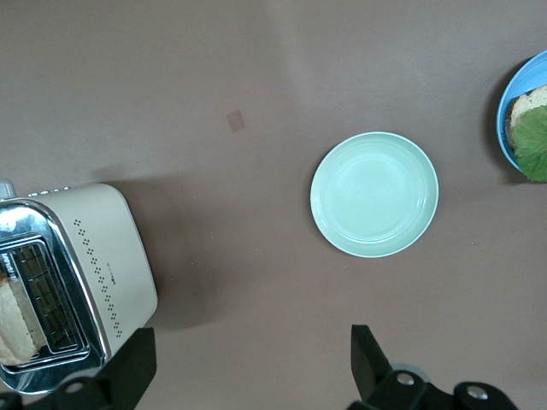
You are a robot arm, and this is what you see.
Along the gripper frame's vertical axis, how far is the mint-green plate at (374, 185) from where the gripper points? (Unit: mm)
=> 66 millimeters up
Check whether the mint-green plate lies right of the TCP. Answer yes or no.
=> yes
For the toaster, what's the left/right correction for the gripper? (Unit: mm)
=> 229 millimeters to the left
In the approach direction, what's the distance between the fingertips and the mint-green plate? (Unit: mm)
=> about 372 millimeters
How far ahead of the fingertips is the toaster, measured along the gripper's pointing direction? (Unit: mm)
=> about 224 millimeters
